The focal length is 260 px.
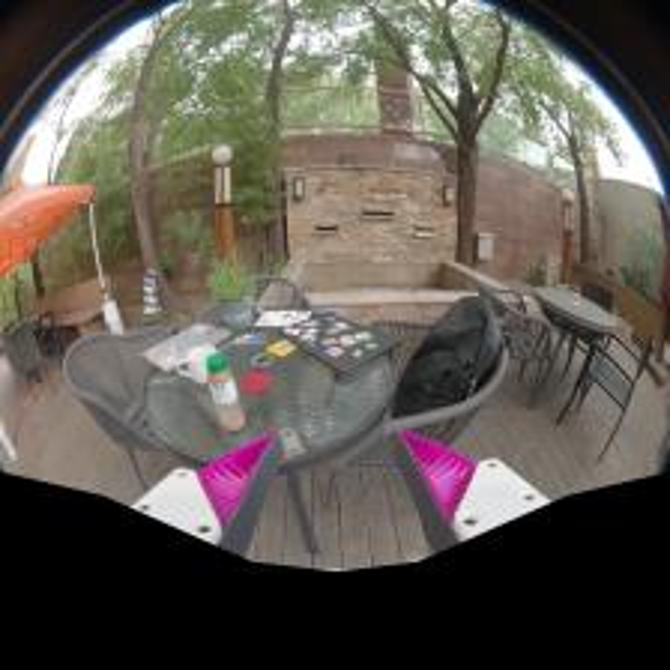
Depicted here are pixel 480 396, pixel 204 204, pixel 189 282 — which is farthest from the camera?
pixel 189 282

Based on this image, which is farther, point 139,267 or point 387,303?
point 139,267

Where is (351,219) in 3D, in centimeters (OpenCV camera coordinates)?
(23.0, -159.6, 343.5)

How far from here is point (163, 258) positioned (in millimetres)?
3574

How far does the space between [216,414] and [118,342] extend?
0.910 metres

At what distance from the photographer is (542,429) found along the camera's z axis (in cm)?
118.5

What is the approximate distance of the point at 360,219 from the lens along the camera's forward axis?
343.7cm

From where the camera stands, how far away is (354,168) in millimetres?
3110

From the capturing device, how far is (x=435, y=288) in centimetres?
387.3

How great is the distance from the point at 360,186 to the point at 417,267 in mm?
1462

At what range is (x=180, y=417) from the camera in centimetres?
53.4

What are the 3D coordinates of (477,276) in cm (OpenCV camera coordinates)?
(178.2, -71.4, 289.1)

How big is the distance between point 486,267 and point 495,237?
55.6 centimetres

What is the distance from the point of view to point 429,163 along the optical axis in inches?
120.67

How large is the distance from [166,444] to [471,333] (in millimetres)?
833

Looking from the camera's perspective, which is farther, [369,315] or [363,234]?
[363,234]

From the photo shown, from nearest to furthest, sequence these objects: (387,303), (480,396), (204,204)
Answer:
(480,396) → (387,303) → (204,204)

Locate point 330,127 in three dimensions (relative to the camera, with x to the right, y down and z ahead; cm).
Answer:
(-6.5, -292.3, 283.7)

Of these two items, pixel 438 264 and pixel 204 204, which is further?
pixel 438 264

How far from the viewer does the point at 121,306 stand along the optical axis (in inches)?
143.19

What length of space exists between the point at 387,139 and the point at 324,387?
12.407ft

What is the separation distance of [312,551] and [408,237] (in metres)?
3.776

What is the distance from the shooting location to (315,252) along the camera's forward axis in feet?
11.942
